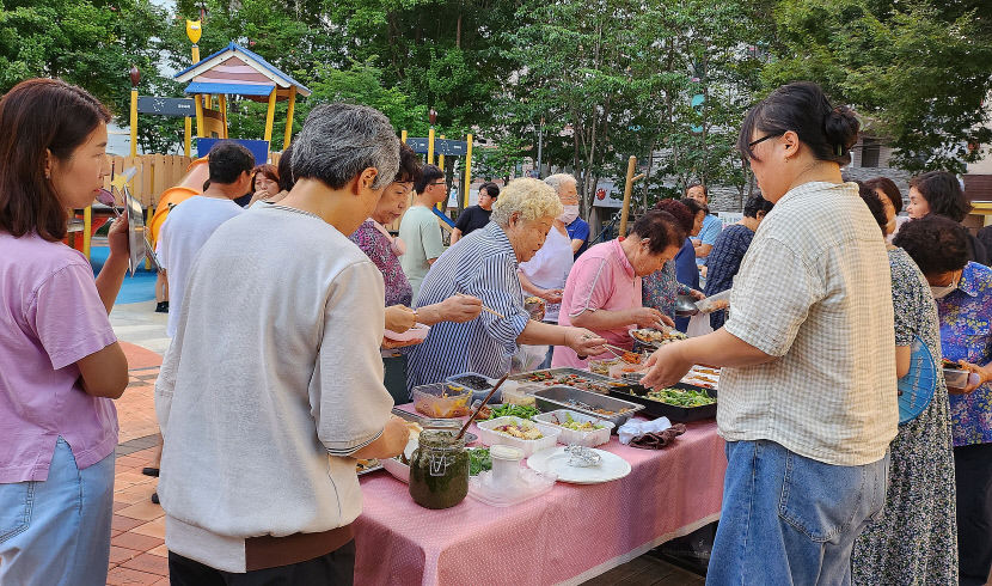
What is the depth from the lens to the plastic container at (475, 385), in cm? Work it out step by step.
Edge pixels: (446, 380), (496, 383)
True size across the line of sight ≈ 20.3 cm
Size in pixels = √((496 − 446)² + (383 − 380)²) = 50 px
Focal length ≈ 730 px
Depth = focal length × true size ÷ size in pixels = 730 × 20.3 ÷ 50 = 296.4 cm
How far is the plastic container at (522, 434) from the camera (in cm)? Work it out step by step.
Edge pixels: (476, 424), (555, 446)
True size across the line of sight ≈ 27.7 cm
Size in pixels = √((555 − 476)² + (446 − 424)²) = 82 px
Depth = focal length × true size ÷ size in pixels = 730 × 27.7 ÷ 82 = 246.6 cm
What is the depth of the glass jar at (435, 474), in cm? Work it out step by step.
Edge pixels: (439, 428), (439, 510)
True size across the line of sight ≈ 21.6 cm
Size in pixels = 510 − 428 = 82 px
Depth = focal length × true size ÷ size in pixels = 730 × 21.6 ÷ 82 = 192.3 cm
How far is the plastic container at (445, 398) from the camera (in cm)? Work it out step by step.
Edge pixels: (413, 400), (471, 400)
True size across the line of sight ≈ 21.8 cm
Size in pixels = 471 − 413 = 58 px
Depth = focal length × true size ÷ size in pixels = 730 × 21.8 ÷ 58 = 274.4 cm
